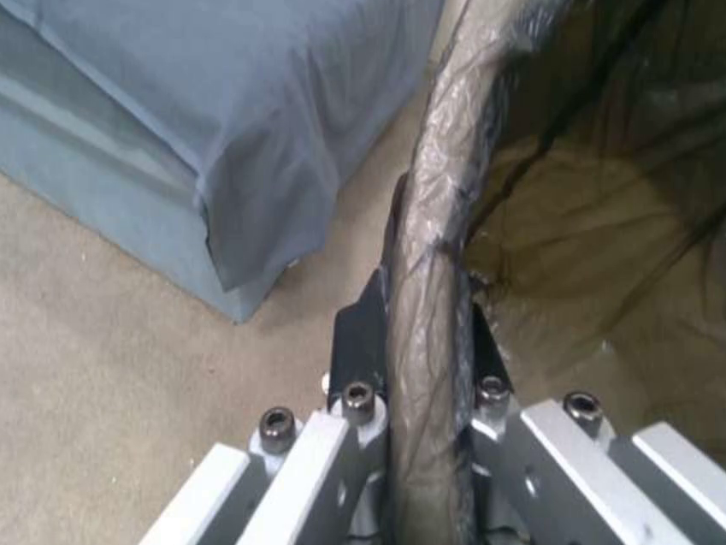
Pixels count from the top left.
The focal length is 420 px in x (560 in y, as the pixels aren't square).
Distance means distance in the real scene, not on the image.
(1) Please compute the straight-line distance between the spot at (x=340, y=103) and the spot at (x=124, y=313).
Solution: Approx. 37.4cm
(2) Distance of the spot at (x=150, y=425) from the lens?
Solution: Approx. 50.8cm
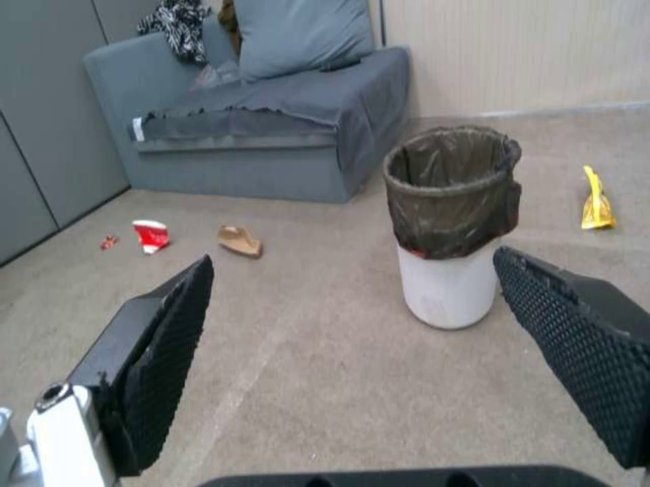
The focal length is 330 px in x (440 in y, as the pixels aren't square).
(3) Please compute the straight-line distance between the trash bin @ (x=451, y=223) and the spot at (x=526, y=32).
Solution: Approx. 118.9cm
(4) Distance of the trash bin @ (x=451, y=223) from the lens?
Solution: Approx. 58.9cm
